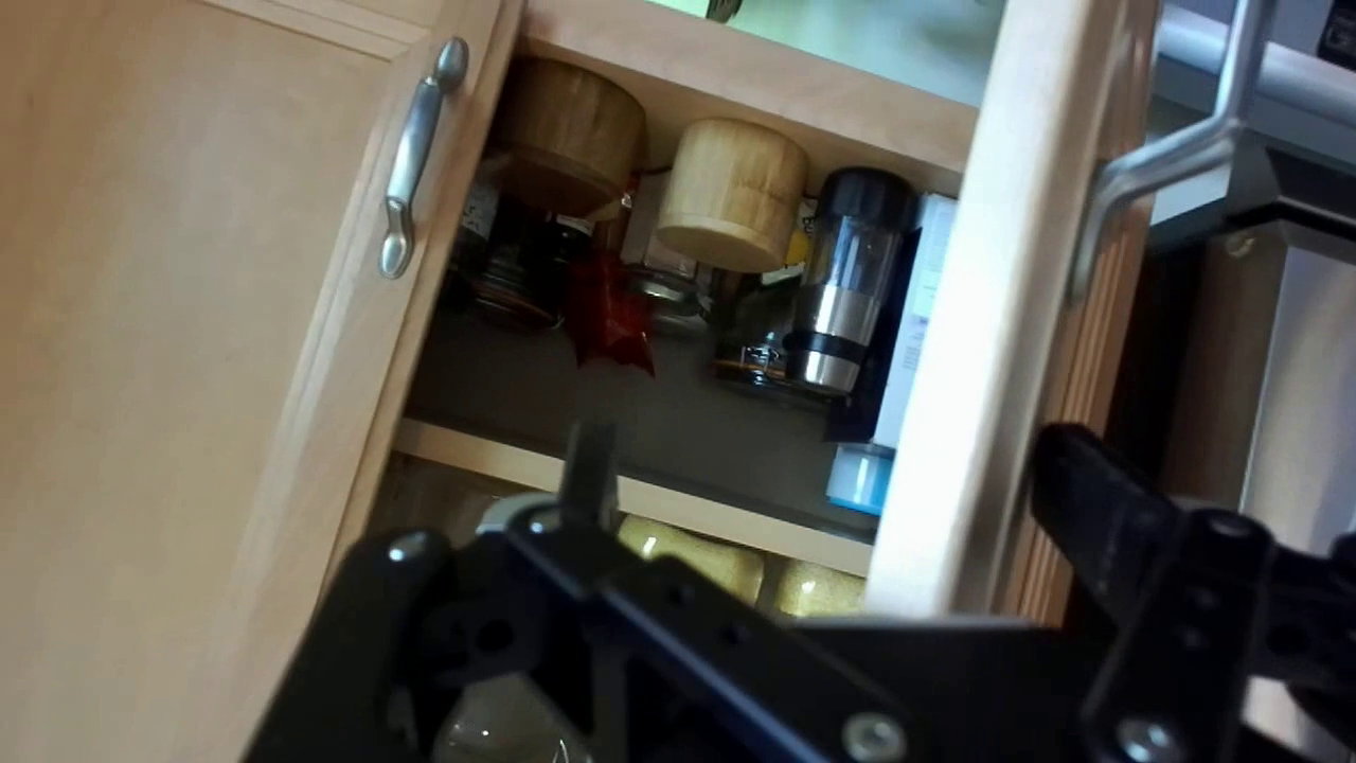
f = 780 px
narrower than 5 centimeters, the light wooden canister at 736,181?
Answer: nope
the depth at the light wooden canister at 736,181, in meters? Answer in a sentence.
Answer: From where the picture was taken, the light wooden canister at 736,181 is about 0.473 meters away.
